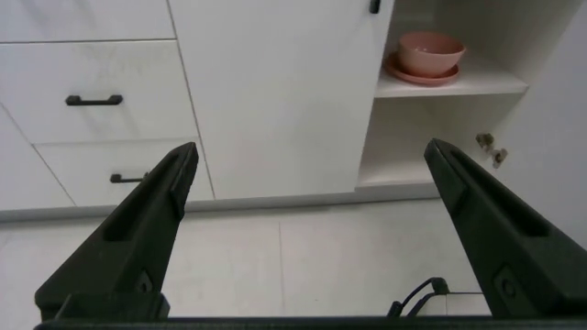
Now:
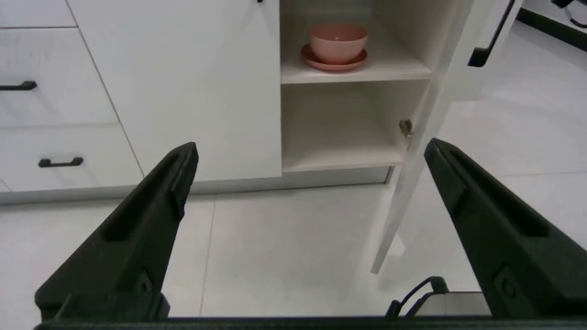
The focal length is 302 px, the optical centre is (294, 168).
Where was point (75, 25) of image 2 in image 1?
[174, 37]
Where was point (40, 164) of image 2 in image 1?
[112, 179]
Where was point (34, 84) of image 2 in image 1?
[120, 99]
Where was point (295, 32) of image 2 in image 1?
hidden
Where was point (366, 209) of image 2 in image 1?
[438, 225]
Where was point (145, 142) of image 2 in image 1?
[223, 157]
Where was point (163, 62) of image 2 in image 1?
[258, 76]
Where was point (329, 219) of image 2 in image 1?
[402, 236]
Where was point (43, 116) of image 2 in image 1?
[122, 131]
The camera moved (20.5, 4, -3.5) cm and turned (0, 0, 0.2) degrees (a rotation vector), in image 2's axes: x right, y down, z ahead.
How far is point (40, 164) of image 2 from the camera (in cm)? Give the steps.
Match in image 1: (112, 179)
Lens distortion: small
Without the rotation = (112, 179) rotated by (0, 0, -0.2) degrees = (112, 180)
Parallax in x = 112 - 40 = 72 px
Pixels from centre = 112 - 294 = -182 px
Depth = (focal length * move right - pixels from centre * move ahead) / parallax = (302 * 20.5 - (-182) * (-3.5)) / 72 = (6191 - 637) / 72 = 5554 / 72 = 77.1 cm
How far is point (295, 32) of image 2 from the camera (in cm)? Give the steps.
Match in image 1: hidden, so can't triangulate
Depth by eye ~ 90.9 cm
